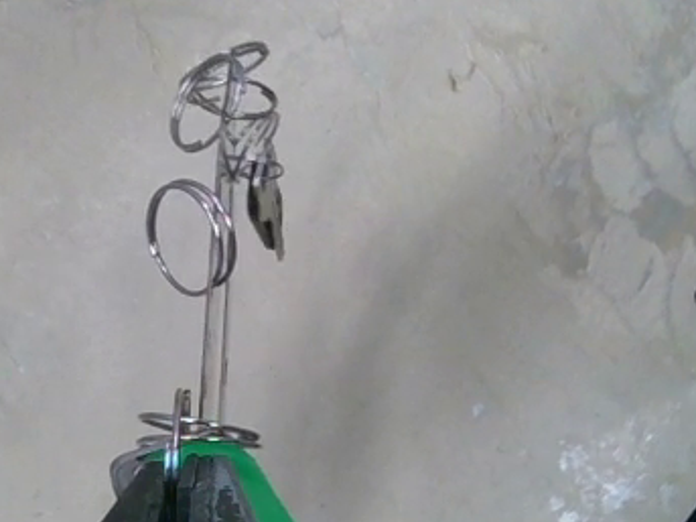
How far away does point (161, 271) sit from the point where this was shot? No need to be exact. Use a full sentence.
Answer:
The z-distance from the camera to point (161, 271) is 374 mm.
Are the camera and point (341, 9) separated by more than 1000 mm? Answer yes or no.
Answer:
No
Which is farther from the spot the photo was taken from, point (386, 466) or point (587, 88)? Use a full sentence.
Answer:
Of point (386, 466) and point (587, 88), the one farther from the camera is point (587, 88).
